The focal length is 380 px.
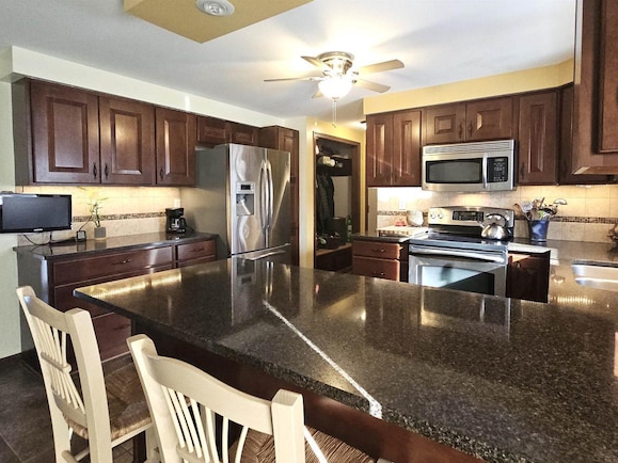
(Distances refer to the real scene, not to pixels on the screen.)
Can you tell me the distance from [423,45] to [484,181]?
50.8 inches

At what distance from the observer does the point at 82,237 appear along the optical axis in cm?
317

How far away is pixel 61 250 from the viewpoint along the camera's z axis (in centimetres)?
276

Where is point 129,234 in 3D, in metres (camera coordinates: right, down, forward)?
(-1.68, 0.02, 3.59)

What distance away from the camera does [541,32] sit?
2.28 meters

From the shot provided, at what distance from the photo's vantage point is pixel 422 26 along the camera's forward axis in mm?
2198

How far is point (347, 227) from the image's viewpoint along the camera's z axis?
569 cm

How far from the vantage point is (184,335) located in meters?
1.04

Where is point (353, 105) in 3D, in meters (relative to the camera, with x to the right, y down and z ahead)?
(0.49, -1.38, 4.08)

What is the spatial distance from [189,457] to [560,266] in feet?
7.18

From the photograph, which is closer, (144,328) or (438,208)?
(144,328)

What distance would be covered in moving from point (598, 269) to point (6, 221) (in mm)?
3845

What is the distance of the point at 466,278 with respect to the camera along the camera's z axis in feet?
9.56

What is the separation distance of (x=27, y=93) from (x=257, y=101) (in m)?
1.93

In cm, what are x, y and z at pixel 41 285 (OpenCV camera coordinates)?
(-183, 37, 264)

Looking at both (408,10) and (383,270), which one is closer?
(408,10)

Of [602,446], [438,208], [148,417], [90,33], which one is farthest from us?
[438,208]

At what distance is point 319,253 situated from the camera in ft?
16.2

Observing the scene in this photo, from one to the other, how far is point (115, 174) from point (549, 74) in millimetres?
3565

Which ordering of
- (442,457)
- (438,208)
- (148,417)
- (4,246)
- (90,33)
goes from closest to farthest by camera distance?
1. (442,457)
2. (148,417)
3. (90,33)
4. (4,246)
5. (438,208)

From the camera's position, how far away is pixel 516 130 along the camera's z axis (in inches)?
120

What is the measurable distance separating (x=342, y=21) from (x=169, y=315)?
1.88 meters

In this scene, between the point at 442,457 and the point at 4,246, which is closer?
the point at 442,457
